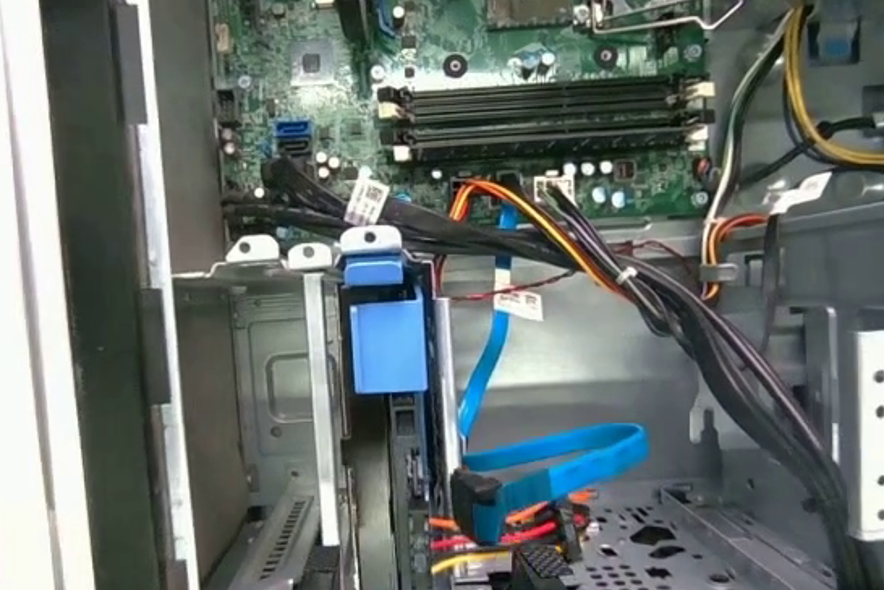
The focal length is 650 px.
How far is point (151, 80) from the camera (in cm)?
17.3
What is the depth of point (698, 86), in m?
0.301
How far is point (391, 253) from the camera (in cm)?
18.7
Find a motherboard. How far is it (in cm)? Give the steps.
Location: (426, 60)
Edges: (216, 75), (705, 75)
Size in the image = 705 - 216 = 489 px
Real size ~ 24.2 cm
Depth = focal length * real size / size in the image = 650 * 24.2 / 489 = 32.2 cm
